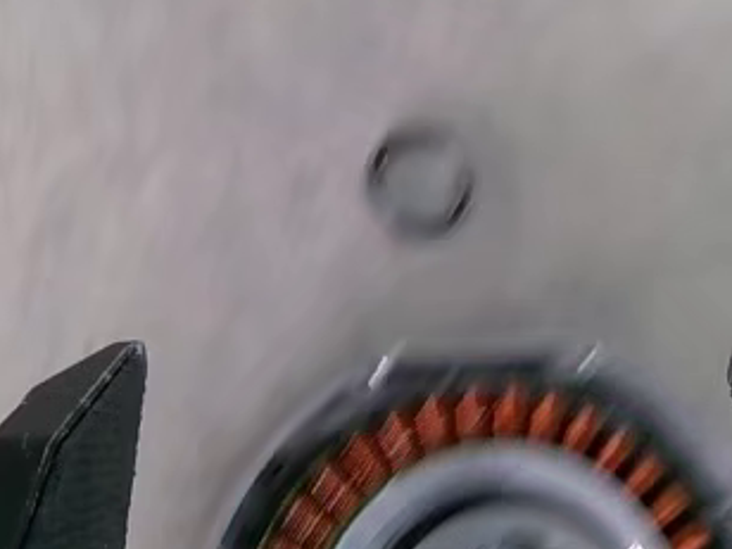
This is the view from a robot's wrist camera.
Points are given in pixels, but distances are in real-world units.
how far the spot at pixel column 409, row 405 from the spot at pixel column 241, row 360
Reply in plain English. Answer: Best guess: 1.1in.
How distant is the spot at pixel column 269, row 241 from the spot at pixel column 124, row 386? Reply in plain English. Answer: Best guess: 2.6in.
How far away from the viewer does the spot at pixel column 452, row 17 sit? Reply in plain English. Answer: About 7.2in from the camera.
whats closer to the camera the spot at pixel column 115, row 86 or the spot at pixel column 124, row 386
Reply in plain English. Answer: The closer one is the spot at pixel column 124, row 386.
what is distance of the spot at pixel column 409, row 405 to the camera
Reply in plain English. Answer: Maybe 5.8in.
